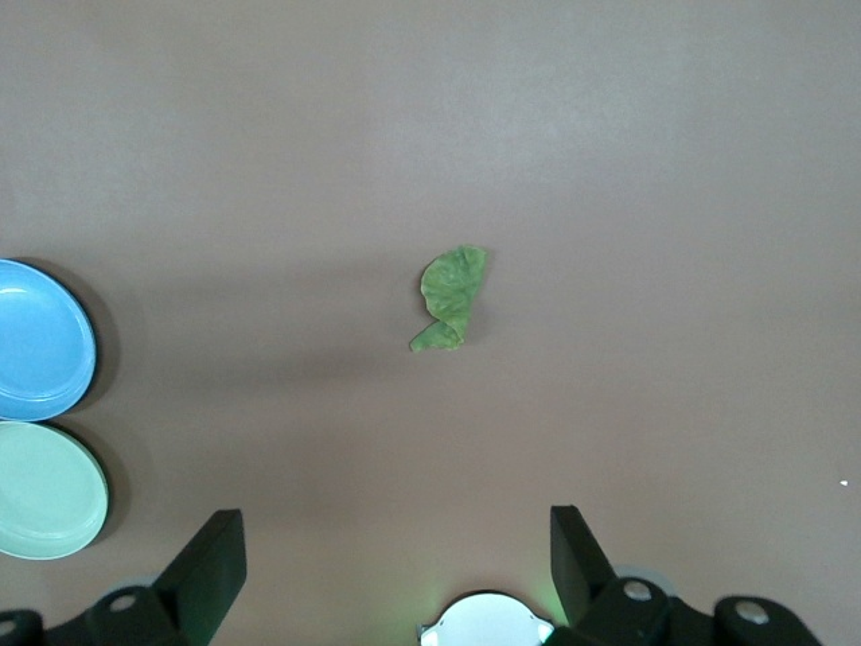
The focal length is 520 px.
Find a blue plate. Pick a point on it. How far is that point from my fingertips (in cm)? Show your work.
Where the fingertips would meet: at (399, 514), depth ≈ 16.4 cm
Blue plate: at (46, 333), depth ≈ 61.7 cm
Forward = object depth - fingertip depth = 61.7 - 16.4 = 45.3 cm
Right of the fingertips ≈ -45.3 cm
Down from the fingertips ≈ -5.0 cm
Total distance = √(forward² + right² + down²) = √(45.3² + (-45.3)² + (-5.0)²) = 64.3 cm
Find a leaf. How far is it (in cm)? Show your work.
Position in the image: (452, 279)
Edges: (438, 347), (458, 248)
Span in pixels = √((458 - 438)² + (347 - 248)²) = 101 px
Real span ≈ 11.8 cm
Distance = focal length · real span / span in pixels = 520 · 11.8 / 101 = 60.8 cm
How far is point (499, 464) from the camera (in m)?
0.667
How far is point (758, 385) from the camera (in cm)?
63.7
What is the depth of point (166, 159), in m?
0.574
